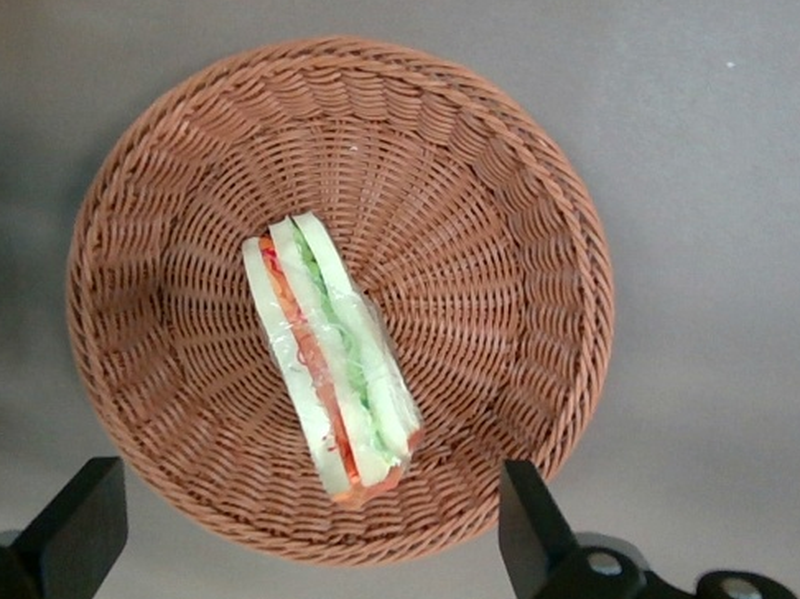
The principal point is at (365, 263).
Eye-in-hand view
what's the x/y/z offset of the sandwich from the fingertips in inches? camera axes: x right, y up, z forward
(-0.2, 0.2, 5.4)
